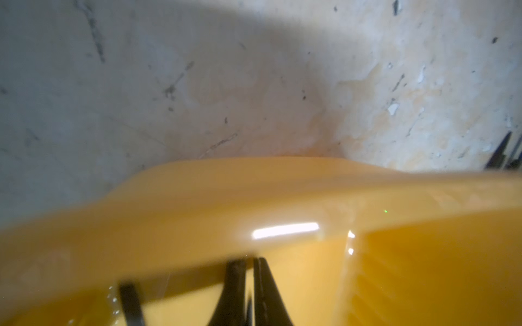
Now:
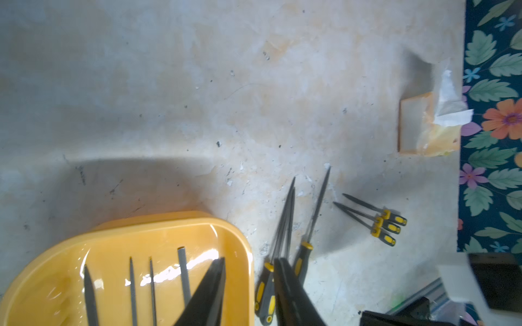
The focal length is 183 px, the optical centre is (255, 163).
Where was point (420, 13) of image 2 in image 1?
out of view
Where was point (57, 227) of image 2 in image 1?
[49, 165]
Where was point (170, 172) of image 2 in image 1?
[292, 62]
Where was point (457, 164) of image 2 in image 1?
out of view
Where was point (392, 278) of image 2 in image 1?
out of view
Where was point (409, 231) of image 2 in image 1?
out of view
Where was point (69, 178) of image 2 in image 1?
[58, 34]
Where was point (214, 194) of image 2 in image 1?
[364, 129]
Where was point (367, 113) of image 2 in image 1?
out of view
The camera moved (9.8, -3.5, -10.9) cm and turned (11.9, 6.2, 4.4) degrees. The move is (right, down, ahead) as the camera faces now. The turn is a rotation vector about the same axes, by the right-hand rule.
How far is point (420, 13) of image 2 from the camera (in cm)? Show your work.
Match in image 1: out of view, so can't triangulate
Depth by eye ≈ 37.3 cm
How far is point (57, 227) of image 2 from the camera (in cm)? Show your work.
Match in image 1: (49, 165)
Lens distortion: small
With the camera's turn undone = (49, 165) rotated by (-11.9, -6.2, -4.4) degrees = (-9, 227)
Parallax in x = -9 − 57 = -66 px
Pixels from centre = -9 − 255 = -264 px
Depth = (focal length × move right − pixels from centre × move ahead) / parallax = (183 × 9.8 − (-264) × (-10.9)) / (-66) = (1793.4 − 2877.6) / (-66) = -1084.2 / (-66) = 16.4 cm
